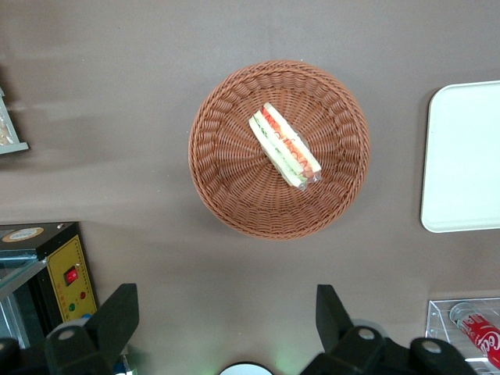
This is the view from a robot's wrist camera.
is the sandwich near (283, 145) right of my fingertips? (yes/no)
yes
Hey, is the reddish-brown wicker basket near (219, 188) at most 100 cm away from the gripper's fingertips if you measure in a straight line? (yes/no)
yes
